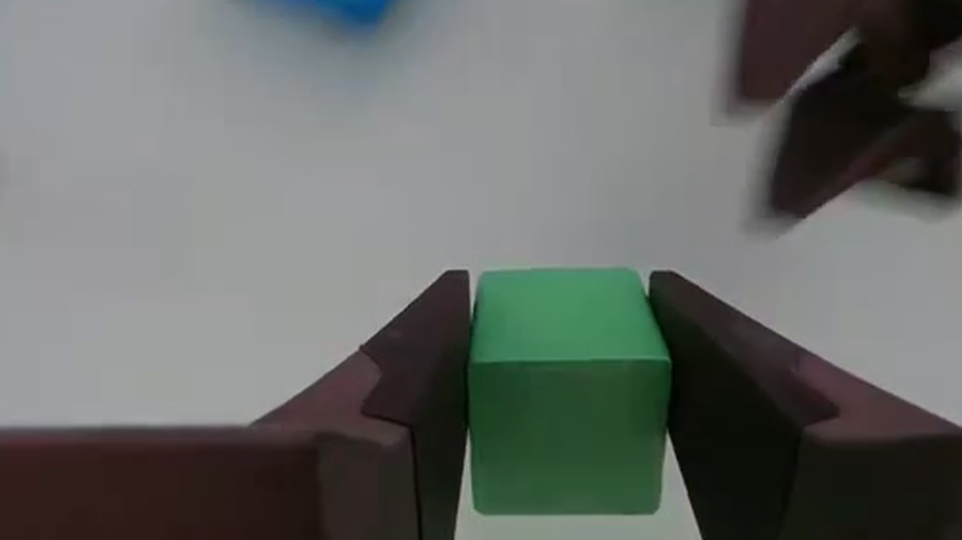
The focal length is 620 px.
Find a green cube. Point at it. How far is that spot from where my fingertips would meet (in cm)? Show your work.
Where the fingertips would meet: pixel (562, 309), depth ≈ 11.0 cm
Green cube: pixel (568, 378), depth ≈ 8.6 cm
Forward = object depth - fingertip depth = 8.6 - 11.0 = -2.4 cm
Right of the fingertips ≈ -0.1 cm
Down from the fingertips ≈ 0.6 cm
Total distance = sqrt(forward^2 + right^2 + down^2) = sqrt((-2.4)^2 + (-0.1)^2 + 0.6^2) = 2.5 cm
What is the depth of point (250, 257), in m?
0.297
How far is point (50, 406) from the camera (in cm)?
25.5
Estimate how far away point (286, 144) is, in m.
0.323
